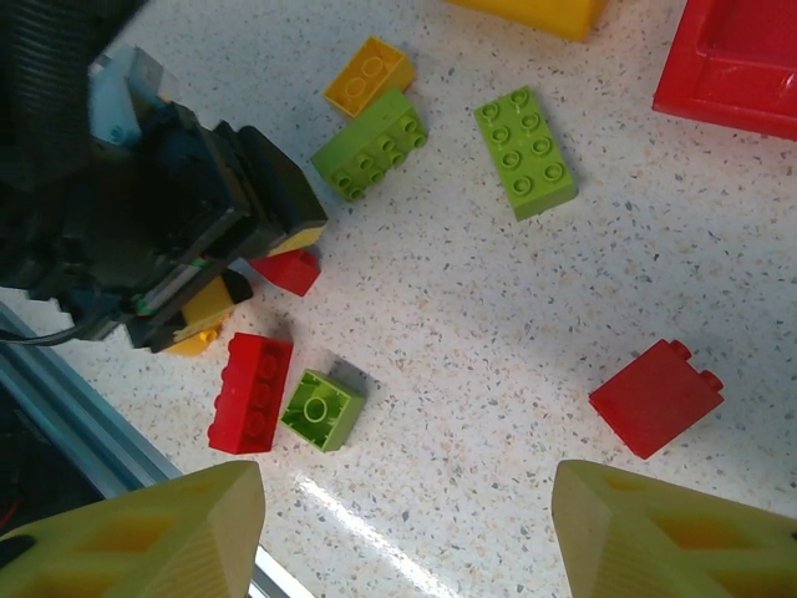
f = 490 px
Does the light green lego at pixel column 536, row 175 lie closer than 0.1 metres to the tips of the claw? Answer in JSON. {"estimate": false}
